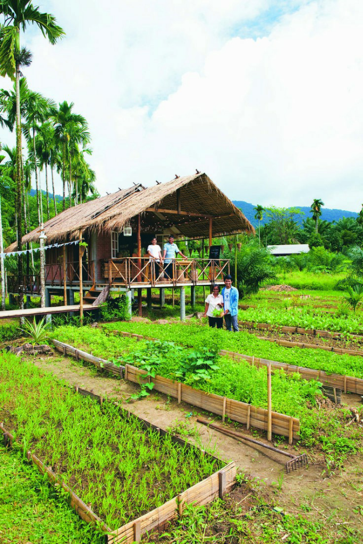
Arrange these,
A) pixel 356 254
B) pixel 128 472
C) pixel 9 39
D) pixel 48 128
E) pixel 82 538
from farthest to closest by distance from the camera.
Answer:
pixel 48 128
pixel 356 254
pixel 9 39
pixel 128 472
pixel 82 538

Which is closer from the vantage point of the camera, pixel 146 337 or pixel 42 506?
pixel 42 506

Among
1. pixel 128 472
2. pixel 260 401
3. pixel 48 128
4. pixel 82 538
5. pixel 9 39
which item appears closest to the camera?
pixel 82 538

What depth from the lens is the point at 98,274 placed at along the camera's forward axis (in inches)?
544

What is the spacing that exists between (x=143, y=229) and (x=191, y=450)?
1287 centimetres

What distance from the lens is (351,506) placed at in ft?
9.68

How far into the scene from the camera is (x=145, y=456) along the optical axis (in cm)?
356

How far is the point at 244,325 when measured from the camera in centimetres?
1045

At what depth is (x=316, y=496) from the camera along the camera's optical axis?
306cm

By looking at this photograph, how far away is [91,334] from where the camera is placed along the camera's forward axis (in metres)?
9.12

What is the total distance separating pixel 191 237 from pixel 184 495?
49.2 ft

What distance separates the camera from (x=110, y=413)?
4.56 metres

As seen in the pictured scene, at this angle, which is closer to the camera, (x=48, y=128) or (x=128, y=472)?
(x=128, y=472)

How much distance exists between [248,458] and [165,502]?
1.13 m

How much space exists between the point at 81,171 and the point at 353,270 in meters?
23.5

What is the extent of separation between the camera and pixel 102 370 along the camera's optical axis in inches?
260

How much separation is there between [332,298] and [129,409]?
14407 millimetres

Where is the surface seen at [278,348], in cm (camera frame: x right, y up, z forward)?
(200, -158, 718)

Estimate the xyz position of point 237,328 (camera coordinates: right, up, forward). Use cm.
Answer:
(138, -139, 866)

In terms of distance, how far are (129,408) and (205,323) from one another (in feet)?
21.3

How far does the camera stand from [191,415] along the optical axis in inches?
183

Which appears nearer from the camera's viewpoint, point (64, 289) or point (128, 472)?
point (128, 472)

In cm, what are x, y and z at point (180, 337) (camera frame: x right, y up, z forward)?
(-3, -159, 854)
